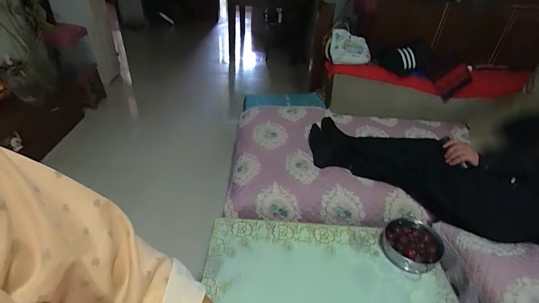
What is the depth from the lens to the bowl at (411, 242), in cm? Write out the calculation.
Edge pixels: (380, 245), (444, 245)
True span parallel to the image plane ~ 19.2 cm
Span in pixels = 444 - 380 = 64 px
Focal length ~ 310 px
Distance from the camera = focal length * true span / span in pixels = 310 * 19.2 / 64 = 93.0 cm
